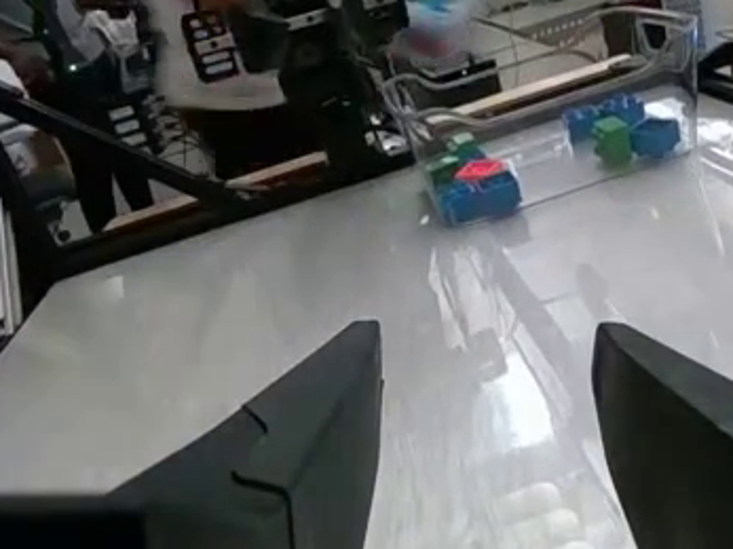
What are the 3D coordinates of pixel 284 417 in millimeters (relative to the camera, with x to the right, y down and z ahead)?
(-8, 15, 73)

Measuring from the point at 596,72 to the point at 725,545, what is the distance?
0.800 meters

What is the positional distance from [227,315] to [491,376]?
261 mm

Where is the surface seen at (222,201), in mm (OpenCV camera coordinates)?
(-162, -84, 797)

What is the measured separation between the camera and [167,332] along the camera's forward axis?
0.581m

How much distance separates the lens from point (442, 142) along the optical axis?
687mm

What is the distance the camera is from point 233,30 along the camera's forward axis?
1.772ft

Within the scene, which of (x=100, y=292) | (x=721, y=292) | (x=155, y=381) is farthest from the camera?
(x=100, y=292)

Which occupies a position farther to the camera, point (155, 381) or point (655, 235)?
point (155, 381)

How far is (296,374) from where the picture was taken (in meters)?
0.085

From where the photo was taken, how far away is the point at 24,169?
0.777 m

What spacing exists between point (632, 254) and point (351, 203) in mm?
333

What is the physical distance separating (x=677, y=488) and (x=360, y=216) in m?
0.604

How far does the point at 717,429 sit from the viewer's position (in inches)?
2.70

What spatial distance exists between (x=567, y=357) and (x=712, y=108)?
1.261ft

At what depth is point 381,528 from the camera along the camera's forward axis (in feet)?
1.054

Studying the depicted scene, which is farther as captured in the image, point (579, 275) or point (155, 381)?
point (155, 381)

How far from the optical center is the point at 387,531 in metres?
0.319

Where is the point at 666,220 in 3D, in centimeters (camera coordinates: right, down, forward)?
(21.5, -3.9, 47.4)

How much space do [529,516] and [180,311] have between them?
1.303 feet

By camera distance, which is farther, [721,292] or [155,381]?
[155,381]

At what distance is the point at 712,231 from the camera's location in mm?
443

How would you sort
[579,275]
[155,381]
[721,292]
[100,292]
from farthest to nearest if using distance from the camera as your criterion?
[100,292], [155,381], [579,275], [721,292]
